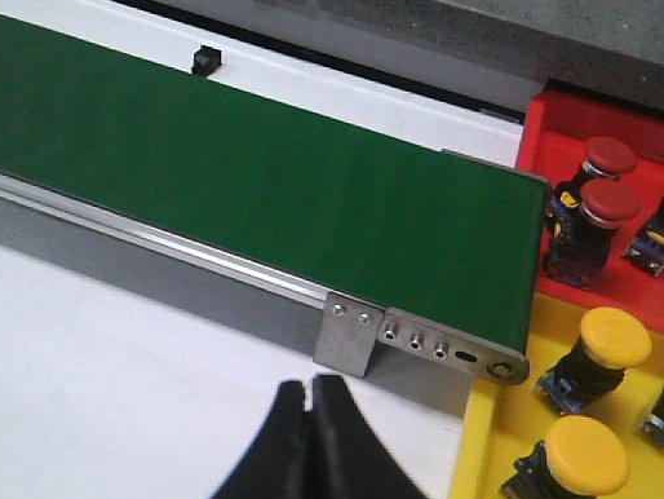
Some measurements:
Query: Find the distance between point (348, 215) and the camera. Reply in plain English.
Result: The range from the camera to point (348, 215) is 392 millimeters.
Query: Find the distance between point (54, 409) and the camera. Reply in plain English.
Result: The range from the camera to point (54, 409) is 355 millimeters.
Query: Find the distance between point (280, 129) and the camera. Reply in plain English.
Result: The range from the camera to point (280, 129) is 440 millimeters.
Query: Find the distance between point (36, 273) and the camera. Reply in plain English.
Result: The range from the camera to point (36, 273) is 417 millimeters.
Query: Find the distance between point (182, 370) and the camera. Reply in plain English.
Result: The range from the camera to point (182, 370) is 382 millimeters.
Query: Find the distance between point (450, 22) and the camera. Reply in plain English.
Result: The range from the camera to point (450, 22) is 559 millimeters.
